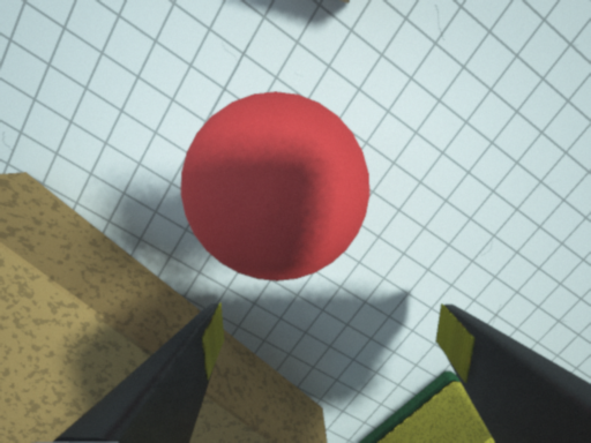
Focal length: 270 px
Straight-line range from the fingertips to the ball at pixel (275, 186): 72 millimetres.
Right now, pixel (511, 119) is 110 millimetres from the gripper tips.
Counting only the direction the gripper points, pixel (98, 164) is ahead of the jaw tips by 16 millimetres.
